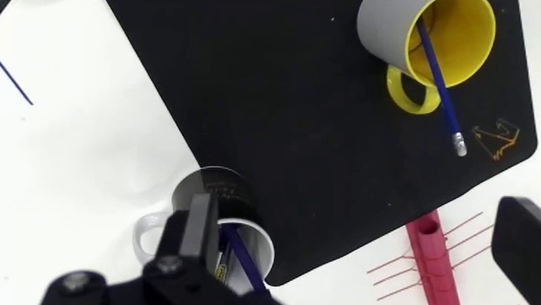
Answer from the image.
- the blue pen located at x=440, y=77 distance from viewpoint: 43 centimeters
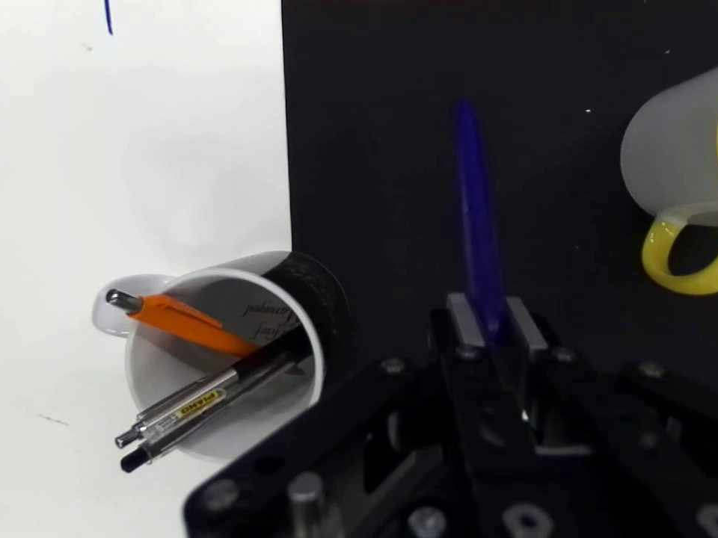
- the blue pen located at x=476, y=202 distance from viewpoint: 19 centimeters
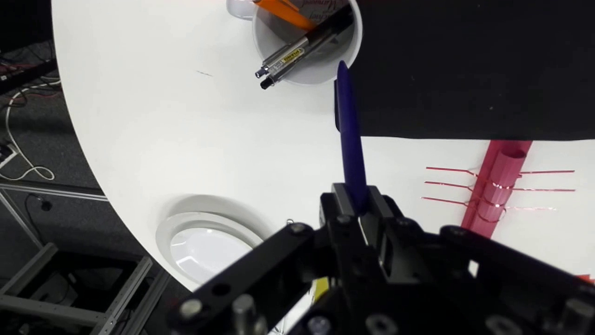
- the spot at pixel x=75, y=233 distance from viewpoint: 206 centimeters
